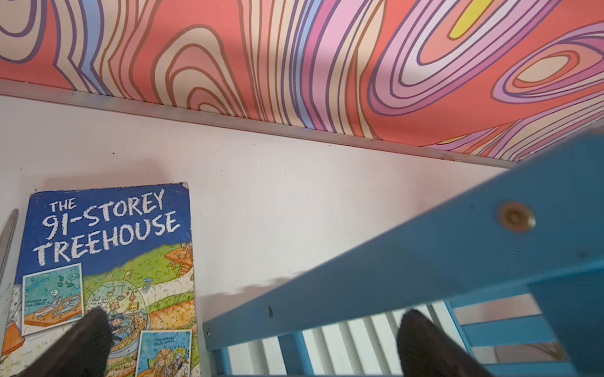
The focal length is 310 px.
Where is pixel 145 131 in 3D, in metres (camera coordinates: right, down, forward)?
(-0.180, -0.062, 0.330)

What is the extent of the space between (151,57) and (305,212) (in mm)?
249

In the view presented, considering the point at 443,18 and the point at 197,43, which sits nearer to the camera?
the point at 197,43

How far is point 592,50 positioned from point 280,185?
0.479 m

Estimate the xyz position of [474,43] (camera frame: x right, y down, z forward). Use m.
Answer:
(0.217, -0.178, 0.428)

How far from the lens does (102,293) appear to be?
0.229m

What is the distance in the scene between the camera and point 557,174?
0.277ft

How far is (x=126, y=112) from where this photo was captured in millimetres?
340

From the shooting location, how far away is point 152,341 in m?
0.233

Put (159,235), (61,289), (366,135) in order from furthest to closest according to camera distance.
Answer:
(366,135), (159,235), (61,289)

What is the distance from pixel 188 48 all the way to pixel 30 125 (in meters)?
0.176

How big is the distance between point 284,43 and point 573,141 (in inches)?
12.39

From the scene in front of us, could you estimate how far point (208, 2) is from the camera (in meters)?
0.281

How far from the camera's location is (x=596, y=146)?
3.14 inches

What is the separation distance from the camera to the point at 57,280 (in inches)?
8.58

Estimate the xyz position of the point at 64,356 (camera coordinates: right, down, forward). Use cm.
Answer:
(-5.8, 3.8, 7.2)

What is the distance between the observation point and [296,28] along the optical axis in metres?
0.336

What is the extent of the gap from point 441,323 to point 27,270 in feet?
1.357

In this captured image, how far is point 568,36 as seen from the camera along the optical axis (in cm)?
45.9

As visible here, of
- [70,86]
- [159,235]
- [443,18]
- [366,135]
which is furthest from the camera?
[366,135]

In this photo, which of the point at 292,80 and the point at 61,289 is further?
the point at 292,80

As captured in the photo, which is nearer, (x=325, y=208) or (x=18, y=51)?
(x=18, y=51)
